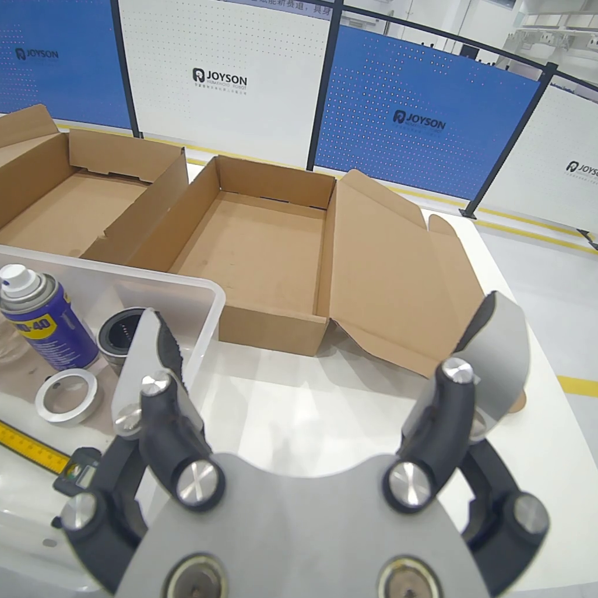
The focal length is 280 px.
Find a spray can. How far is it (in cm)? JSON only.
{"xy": [31, 300], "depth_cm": 19.3}
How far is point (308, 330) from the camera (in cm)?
27.8
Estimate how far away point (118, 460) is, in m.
0.071
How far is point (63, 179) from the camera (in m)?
0.457
